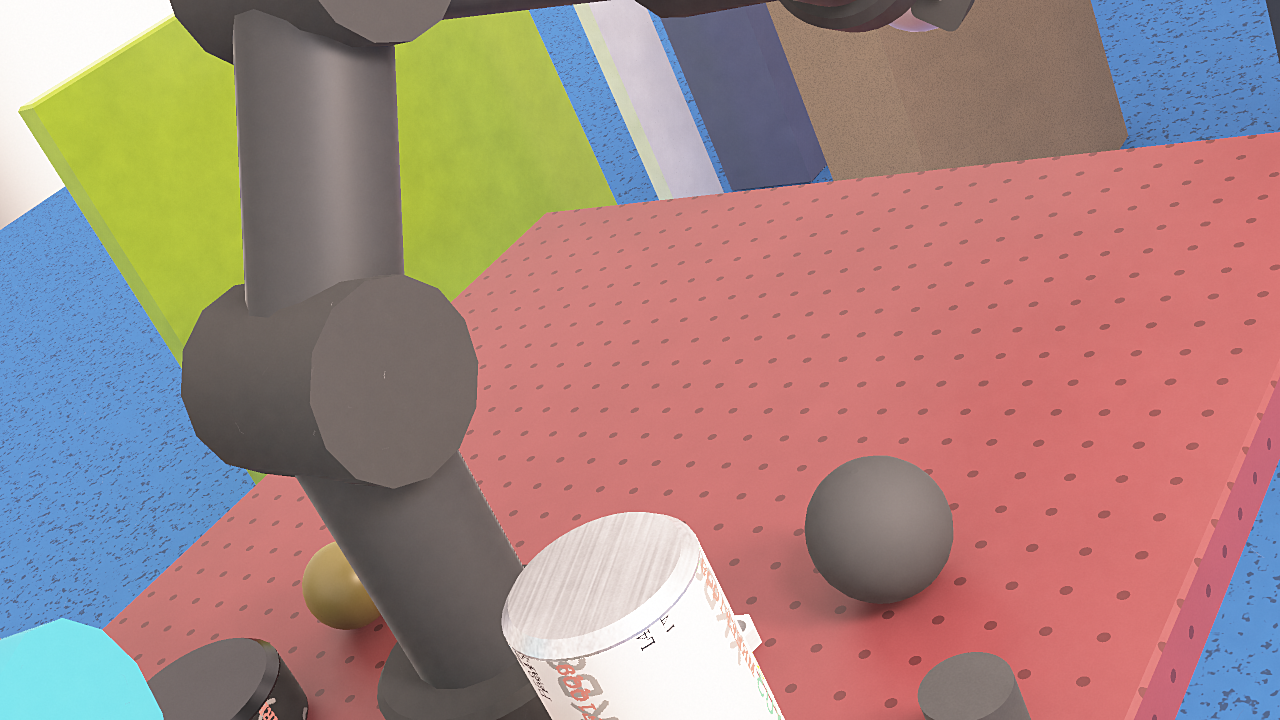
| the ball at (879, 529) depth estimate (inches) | 21.9 |
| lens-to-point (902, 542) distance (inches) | 21.9 |
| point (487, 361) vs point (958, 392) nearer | point (958, 392) |
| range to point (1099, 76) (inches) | 88.5 |
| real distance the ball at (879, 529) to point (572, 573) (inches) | 5.5 |
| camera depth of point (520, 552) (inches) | 28.8 |
